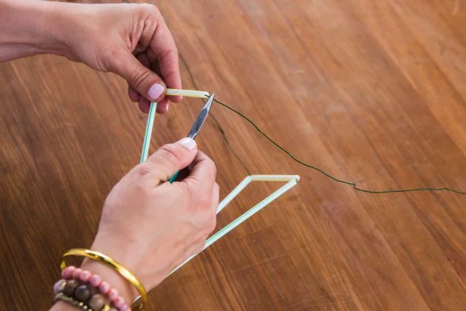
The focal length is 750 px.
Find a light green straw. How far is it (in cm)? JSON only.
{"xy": [148, 133], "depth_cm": 63.7}
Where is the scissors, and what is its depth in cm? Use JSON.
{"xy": [197, 126], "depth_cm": 63.3}
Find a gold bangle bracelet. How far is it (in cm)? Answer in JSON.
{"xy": [110, 265], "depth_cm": 52.7}
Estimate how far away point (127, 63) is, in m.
0.66
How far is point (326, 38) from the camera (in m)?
0.78
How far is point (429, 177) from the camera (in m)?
0.71
